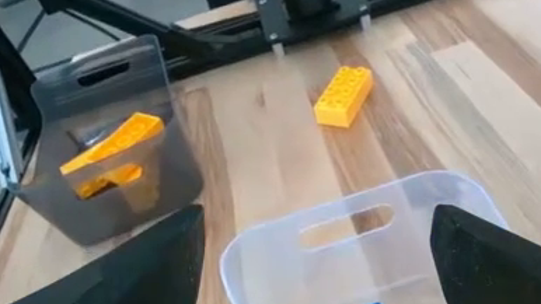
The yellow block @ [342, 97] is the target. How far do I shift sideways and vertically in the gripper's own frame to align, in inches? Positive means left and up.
(-1.9, -1.8)
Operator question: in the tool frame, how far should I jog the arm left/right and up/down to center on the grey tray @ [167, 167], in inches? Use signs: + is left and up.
(3.8, -3.3)
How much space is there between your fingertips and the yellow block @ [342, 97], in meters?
0.310
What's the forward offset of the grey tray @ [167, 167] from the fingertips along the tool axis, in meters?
0.231
